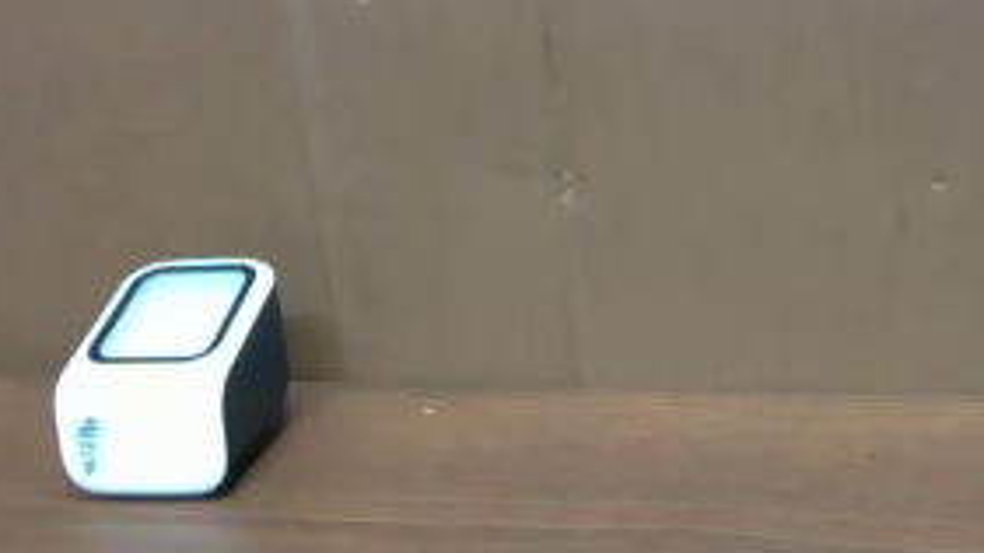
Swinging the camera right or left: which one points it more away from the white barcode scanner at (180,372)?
right

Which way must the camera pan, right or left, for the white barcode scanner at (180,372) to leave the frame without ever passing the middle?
right

